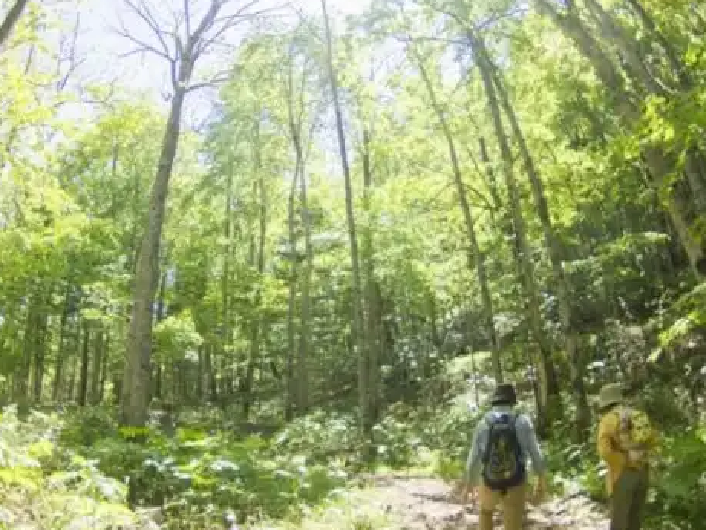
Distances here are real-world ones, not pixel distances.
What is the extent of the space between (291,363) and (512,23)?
13392 millimetres

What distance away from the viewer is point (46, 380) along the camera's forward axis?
5211cm

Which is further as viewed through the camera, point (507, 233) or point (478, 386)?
point (478, 386)

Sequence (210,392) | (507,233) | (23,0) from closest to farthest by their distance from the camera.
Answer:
(23,0) → (507,233) → (210,392)

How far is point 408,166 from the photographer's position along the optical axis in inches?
763

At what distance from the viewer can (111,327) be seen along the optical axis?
82.9ft

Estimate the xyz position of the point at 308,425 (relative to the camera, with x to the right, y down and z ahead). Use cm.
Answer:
(-107, 383, 1631)

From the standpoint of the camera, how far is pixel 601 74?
326 inches

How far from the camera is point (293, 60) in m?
22.3

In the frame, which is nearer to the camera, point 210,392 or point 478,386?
point 478,386

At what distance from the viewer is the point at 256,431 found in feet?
73.8

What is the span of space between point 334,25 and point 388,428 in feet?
37.5

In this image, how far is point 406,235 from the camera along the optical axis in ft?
65.8

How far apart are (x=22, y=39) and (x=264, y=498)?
8638 mm

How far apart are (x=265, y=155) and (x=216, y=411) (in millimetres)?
10481

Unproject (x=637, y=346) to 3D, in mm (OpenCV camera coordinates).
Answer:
(6703, 1961, 17057)

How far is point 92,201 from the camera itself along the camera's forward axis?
28978 mm

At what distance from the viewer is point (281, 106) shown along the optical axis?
2336 cm

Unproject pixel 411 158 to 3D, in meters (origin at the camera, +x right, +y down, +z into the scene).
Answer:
(1.49, -2.78, 18.39)

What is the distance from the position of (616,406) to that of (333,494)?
4236mm

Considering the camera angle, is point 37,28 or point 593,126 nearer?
point 37,28

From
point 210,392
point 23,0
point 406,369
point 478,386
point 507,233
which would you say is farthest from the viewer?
point 210,392

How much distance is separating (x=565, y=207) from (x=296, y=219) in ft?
54.4
